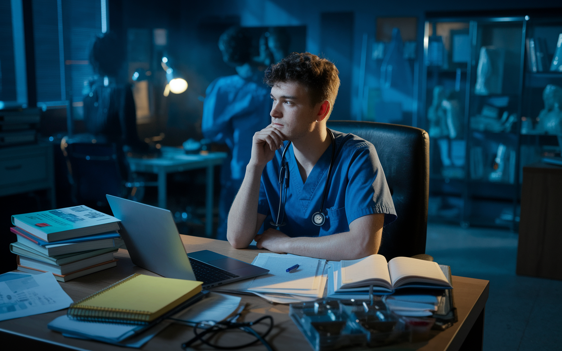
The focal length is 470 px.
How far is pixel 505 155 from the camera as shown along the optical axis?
13.6 ft

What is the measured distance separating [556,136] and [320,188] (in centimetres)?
328

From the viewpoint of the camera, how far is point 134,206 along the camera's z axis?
114 cm

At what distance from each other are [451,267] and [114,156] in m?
2.40

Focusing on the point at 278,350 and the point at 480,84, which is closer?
the point at 278,350

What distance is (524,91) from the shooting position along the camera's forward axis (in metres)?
4.07

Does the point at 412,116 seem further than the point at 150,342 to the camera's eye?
Yes

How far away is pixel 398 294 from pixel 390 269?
0.10 metres

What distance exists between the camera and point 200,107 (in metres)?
4.45

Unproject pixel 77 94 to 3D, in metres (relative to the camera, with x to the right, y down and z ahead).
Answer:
(-1.87, -0.75, 4.32)

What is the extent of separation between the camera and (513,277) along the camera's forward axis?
304 cm

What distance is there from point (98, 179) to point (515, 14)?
3678mm

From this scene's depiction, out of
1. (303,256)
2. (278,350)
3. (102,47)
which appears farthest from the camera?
(102,47)

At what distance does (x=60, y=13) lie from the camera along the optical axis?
411cm

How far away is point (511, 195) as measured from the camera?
172 inches

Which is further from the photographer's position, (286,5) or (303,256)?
(286,5)

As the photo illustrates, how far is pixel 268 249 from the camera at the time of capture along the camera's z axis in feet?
4.74

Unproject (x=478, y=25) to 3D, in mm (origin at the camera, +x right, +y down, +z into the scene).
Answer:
(1728, -1317, 4109)

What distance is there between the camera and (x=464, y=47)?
13.8 ft

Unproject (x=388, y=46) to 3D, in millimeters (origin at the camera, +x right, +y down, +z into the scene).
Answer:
(1001, -1197, 4359)

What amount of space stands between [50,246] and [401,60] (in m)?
3.83

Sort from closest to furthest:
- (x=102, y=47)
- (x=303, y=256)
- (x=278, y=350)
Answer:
1. (x=278, y=350)
2. (x=303, y=256)
3. (x=102, y=47)

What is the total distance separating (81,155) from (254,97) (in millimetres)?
1346
